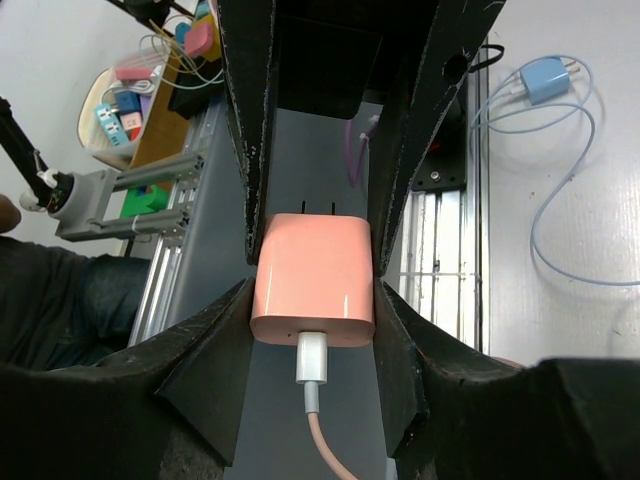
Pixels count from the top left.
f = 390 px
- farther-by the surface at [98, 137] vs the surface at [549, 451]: 46 inches
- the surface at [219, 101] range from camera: 32 inches
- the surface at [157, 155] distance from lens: 40 inches
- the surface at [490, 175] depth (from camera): 18 inches
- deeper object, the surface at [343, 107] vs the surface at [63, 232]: the surface at [63, 232]
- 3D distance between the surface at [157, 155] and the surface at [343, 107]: 38 inches
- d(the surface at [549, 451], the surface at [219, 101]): 34 inches
